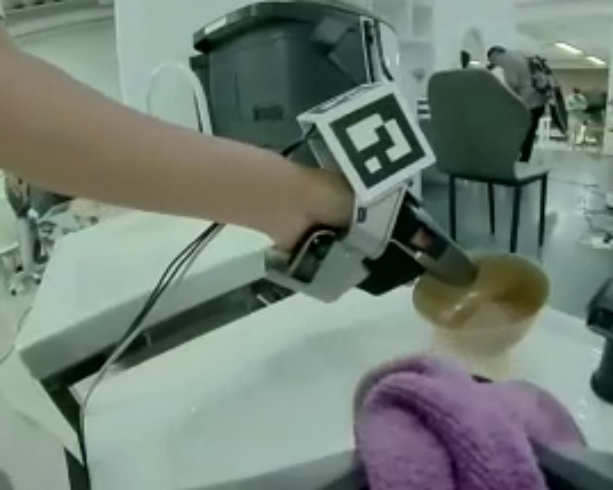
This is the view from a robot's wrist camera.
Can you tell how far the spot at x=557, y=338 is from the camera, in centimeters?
Approximately 23.5 centimeters.
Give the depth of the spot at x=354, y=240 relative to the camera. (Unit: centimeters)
About 23.9 centimeters from the camera.
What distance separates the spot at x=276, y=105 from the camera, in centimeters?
Around 106.7 centimeters.
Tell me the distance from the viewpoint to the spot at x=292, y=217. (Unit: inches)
I'd estimate 10.0 inches.
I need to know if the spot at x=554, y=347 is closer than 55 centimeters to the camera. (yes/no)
yes
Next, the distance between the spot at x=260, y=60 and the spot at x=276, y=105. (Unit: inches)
About 5.9 inches, straight-line.
